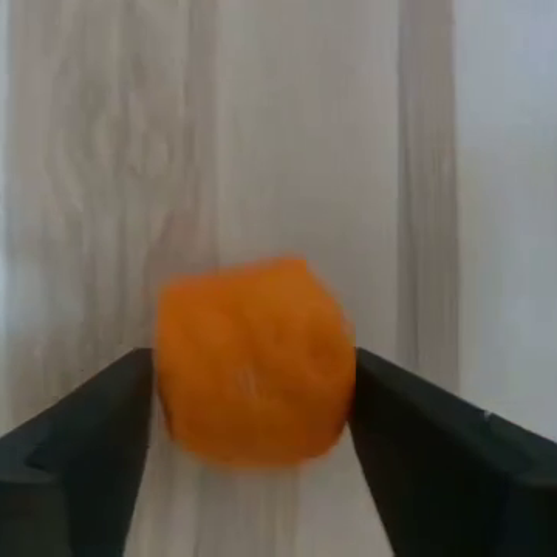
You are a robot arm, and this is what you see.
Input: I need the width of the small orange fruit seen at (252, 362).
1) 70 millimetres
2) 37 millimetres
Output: 2
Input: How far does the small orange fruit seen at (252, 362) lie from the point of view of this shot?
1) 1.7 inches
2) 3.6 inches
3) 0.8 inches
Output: 2
